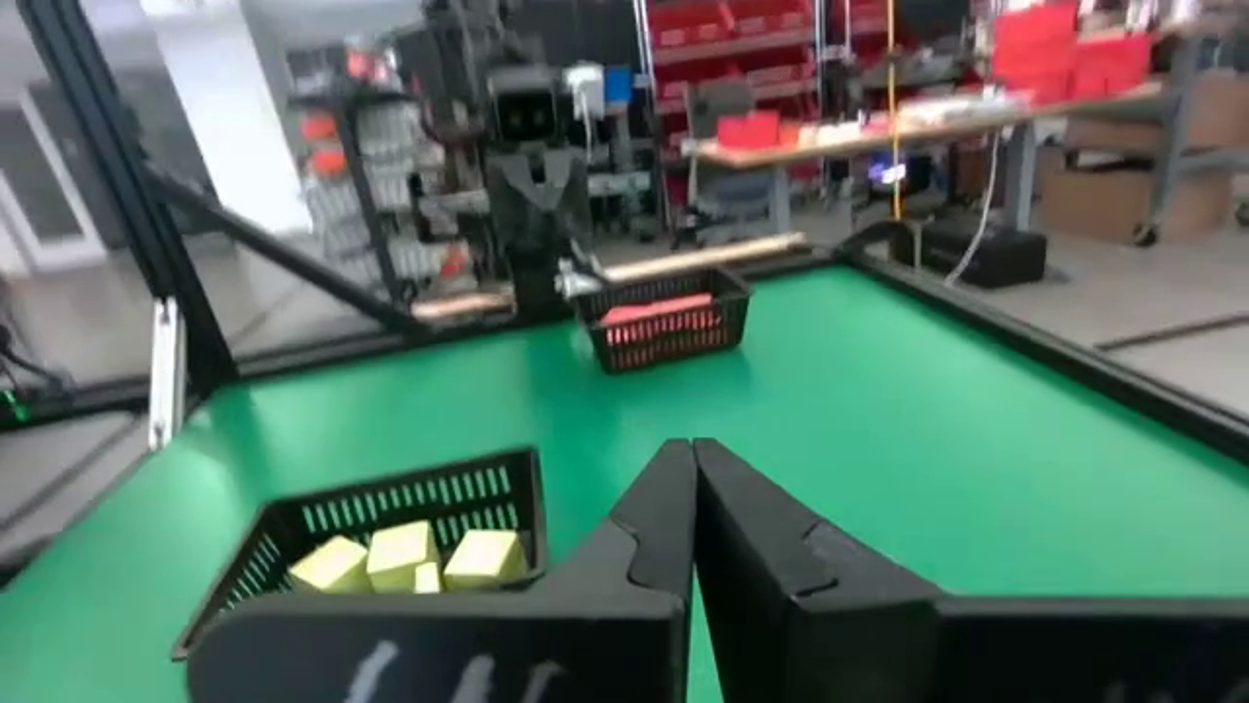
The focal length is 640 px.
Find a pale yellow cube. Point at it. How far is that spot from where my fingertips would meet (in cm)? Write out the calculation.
Where the fingertips would meet: pixel (691, 464), depth ≈ 10.9 cm
Pale yellow cube: pixel (401, 549), depth ≈ 31.7 cm
Ahead = object depth - fingertip depth = 31.7 - 10.9 = 20.8 cm
Right of the fingertips ≈ -12.5 cm
Down from the fingertips ≈ 7.8 cm
Total distance = sqrt(ahead^2 + right^2 + down^2) = sqrt(20.8^2 + (-12.5)^2 + 7.8^2) = 25.5 cm
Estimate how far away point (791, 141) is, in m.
2.636
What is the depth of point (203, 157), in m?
4.214
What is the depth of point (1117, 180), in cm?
317.0
